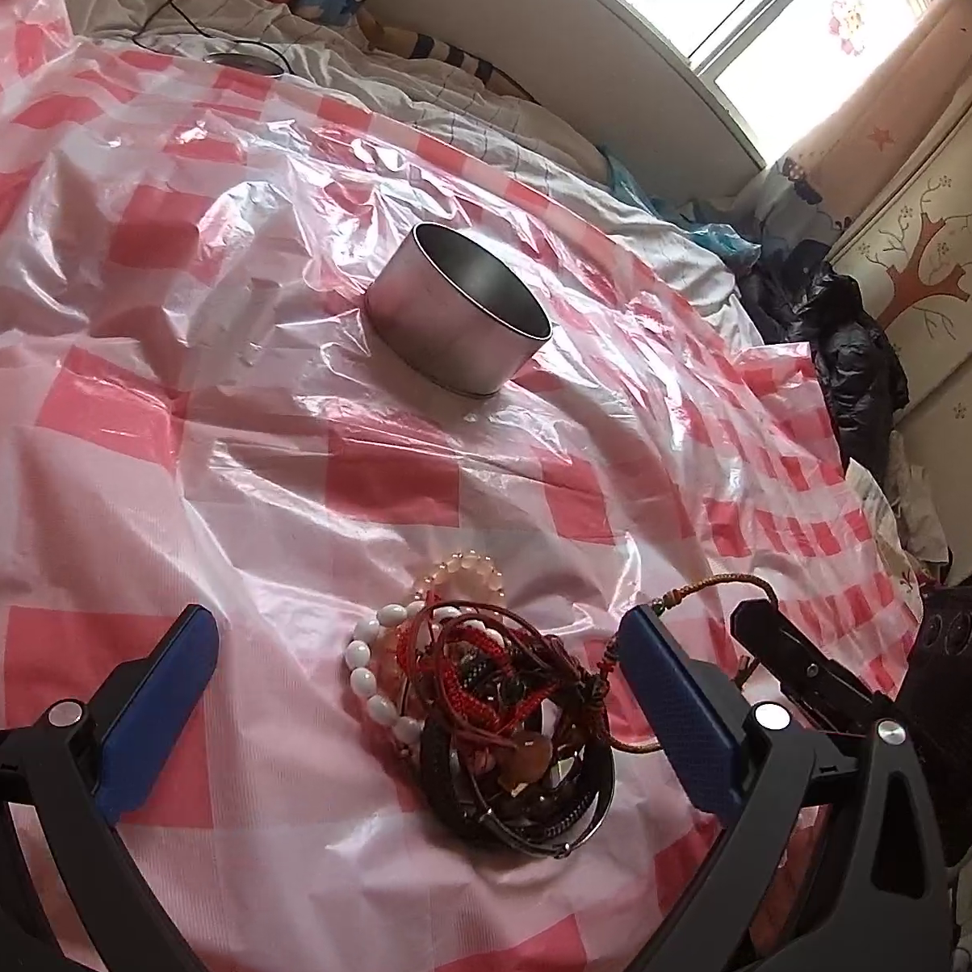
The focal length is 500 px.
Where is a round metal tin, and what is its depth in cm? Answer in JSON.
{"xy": [459, 317], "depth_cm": 23.6}
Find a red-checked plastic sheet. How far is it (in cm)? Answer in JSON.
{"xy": [39, 398], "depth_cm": 12.9}
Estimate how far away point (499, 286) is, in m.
0.300
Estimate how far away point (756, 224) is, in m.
1.029
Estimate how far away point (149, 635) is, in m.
0.110
